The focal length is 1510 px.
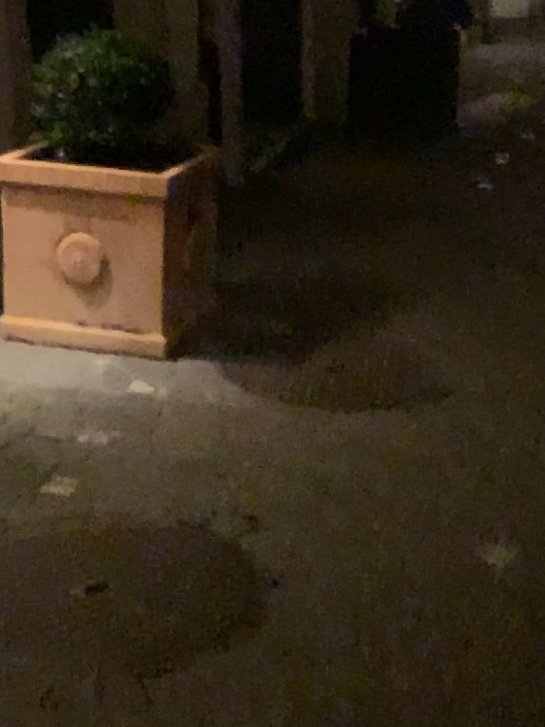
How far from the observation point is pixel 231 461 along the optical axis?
374cm

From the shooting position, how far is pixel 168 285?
15.3 ft

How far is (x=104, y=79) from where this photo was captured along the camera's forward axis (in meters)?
4.52

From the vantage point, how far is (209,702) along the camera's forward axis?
2.67 meters

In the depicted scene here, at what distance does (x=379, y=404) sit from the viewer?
4.15m

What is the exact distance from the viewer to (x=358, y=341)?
4702 millimetres

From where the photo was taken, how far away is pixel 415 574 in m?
3.15

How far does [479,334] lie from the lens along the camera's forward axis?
4779 mm
